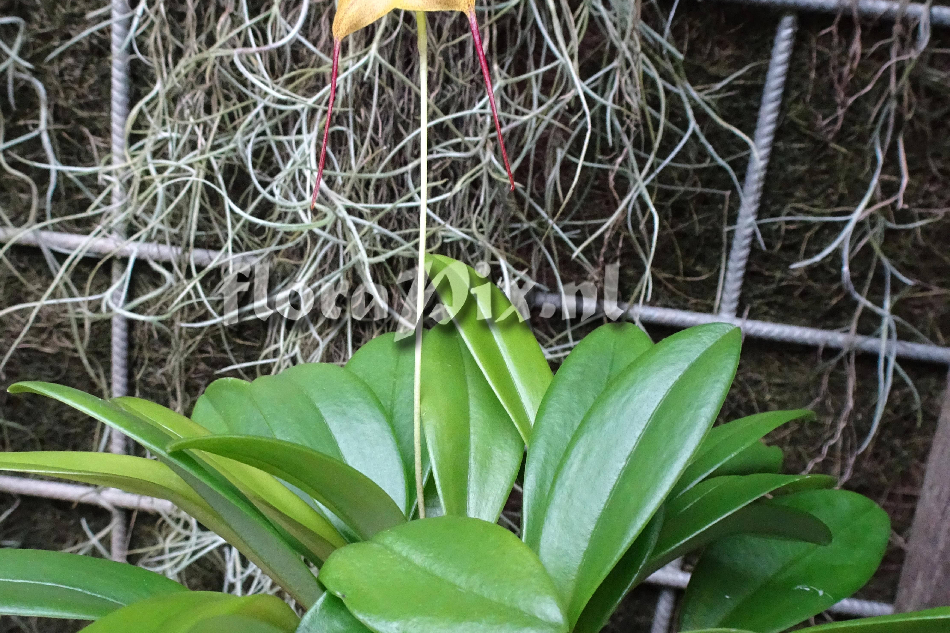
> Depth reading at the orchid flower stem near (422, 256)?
25.0 cm
